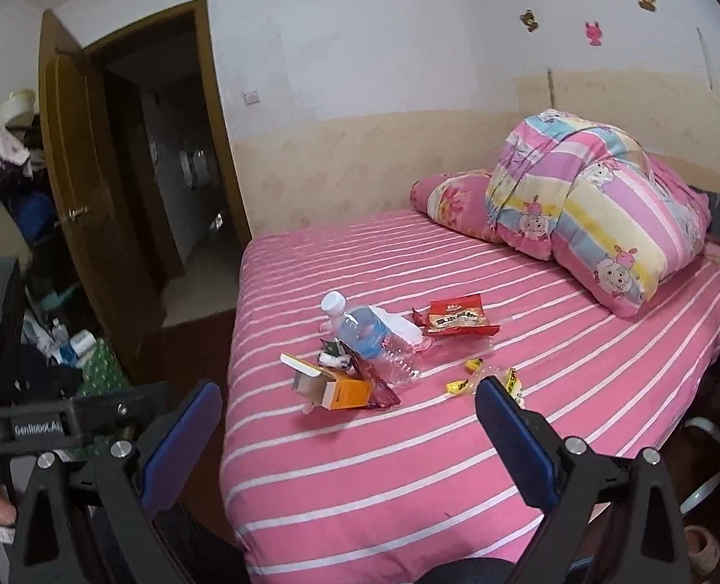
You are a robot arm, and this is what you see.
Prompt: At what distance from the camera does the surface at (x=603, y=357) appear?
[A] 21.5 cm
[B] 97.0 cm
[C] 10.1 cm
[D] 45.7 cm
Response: [D] 45.7 cm

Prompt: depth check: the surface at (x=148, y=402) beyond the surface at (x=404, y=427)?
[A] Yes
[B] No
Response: [B] No

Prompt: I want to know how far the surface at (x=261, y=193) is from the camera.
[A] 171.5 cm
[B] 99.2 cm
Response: [A] 171.5 cm

